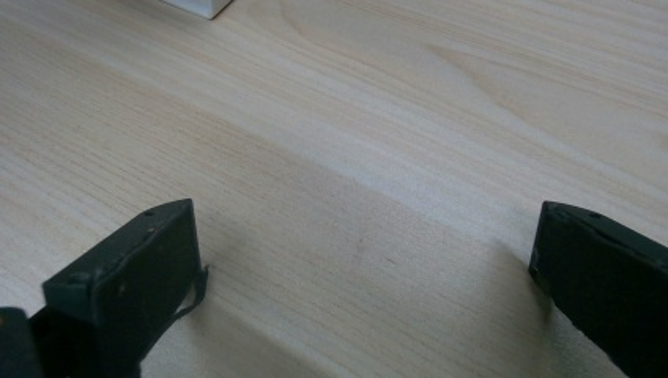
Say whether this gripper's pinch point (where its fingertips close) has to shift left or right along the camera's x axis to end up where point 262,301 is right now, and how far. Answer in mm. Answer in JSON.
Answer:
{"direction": "left", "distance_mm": 28}

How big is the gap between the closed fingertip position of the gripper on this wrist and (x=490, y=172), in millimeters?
46

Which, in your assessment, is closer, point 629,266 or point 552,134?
point 629,266

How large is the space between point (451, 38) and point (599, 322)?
11.6 cm

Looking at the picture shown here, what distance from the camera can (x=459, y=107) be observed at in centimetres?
12.5

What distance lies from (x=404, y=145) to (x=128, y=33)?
0.124 meters

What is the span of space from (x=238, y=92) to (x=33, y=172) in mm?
72

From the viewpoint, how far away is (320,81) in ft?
0.430

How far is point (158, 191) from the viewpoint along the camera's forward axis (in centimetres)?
10.9

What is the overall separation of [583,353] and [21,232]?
0.522 feet

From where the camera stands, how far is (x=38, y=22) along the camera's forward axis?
5.73 inches

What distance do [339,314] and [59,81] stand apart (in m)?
0.137

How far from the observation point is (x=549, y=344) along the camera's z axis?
90mm

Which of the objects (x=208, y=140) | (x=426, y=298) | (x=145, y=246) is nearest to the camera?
(x=145, y=246)

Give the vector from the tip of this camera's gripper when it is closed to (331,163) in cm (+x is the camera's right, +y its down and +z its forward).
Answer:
(-0.9, -1.7, 0.2)

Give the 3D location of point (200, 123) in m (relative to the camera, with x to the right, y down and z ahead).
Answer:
(-0.047, -0.024, 0.122)

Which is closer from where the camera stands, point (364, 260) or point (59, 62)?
point (364, 260)

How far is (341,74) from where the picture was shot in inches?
5.21

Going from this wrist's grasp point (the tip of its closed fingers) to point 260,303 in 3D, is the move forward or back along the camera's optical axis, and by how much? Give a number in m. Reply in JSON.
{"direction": "back", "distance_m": 0.018}

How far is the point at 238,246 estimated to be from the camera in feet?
0.332

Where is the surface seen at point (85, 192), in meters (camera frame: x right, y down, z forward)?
(-0.079, 0.001, 0.109)

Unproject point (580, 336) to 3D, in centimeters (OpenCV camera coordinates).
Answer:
(6.2, 3.6, 8.4)

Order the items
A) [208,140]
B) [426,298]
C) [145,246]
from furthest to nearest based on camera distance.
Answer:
[208,140], [426,298], [145,246]

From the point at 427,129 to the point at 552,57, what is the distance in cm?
6.6

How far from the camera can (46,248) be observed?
0.100m

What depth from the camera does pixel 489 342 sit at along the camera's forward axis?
0.090 metres

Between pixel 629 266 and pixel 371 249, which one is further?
pixel 371 249
